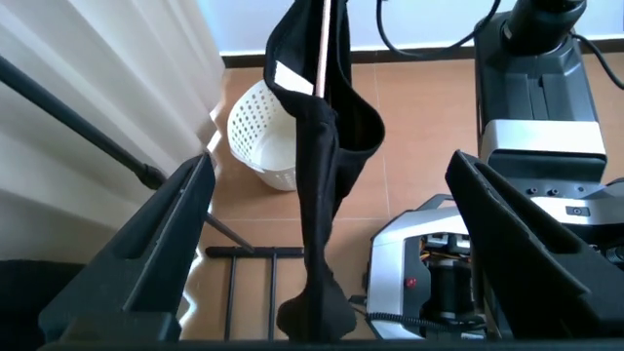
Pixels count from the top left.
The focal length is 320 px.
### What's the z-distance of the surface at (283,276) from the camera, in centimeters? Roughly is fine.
~126 cm

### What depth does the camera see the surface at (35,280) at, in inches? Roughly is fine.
~18 in

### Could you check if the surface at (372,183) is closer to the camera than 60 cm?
nope

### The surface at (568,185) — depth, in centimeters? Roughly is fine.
~44 cm

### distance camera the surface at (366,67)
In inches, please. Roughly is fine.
~64 in

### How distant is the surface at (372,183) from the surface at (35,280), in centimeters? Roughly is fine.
~116 cm

